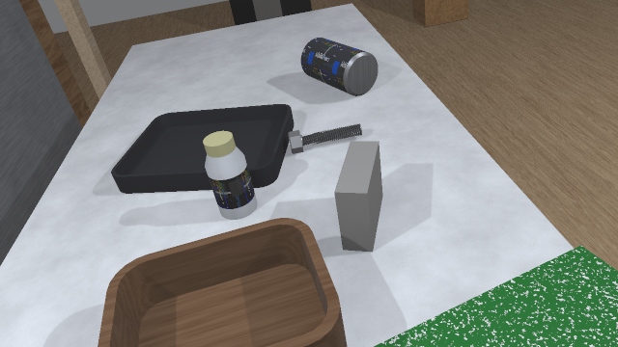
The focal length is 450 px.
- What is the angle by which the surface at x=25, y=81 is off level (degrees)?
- 90 deg.
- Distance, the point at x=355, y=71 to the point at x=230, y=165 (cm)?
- 28.8 cm.
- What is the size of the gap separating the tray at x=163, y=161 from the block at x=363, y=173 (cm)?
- 10.3 cm.
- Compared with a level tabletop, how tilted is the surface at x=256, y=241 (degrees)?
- 90 deg.
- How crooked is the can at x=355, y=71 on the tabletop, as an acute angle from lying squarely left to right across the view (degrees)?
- 56 deg.
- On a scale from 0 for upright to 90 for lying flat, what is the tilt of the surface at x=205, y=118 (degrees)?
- 0 deg.
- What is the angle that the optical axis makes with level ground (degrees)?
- 34 deg.
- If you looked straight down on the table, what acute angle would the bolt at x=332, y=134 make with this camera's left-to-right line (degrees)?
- 7 deg.
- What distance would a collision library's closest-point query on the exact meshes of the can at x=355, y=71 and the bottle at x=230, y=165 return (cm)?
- 23.9 cm.
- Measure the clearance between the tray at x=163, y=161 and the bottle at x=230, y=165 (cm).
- 1.3 cm.
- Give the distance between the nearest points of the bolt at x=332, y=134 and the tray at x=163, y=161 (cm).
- 0.4 cm.
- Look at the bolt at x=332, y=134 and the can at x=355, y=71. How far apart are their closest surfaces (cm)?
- 10.0 cm.
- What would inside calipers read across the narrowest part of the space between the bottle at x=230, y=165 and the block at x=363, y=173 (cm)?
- 10.6 cm.
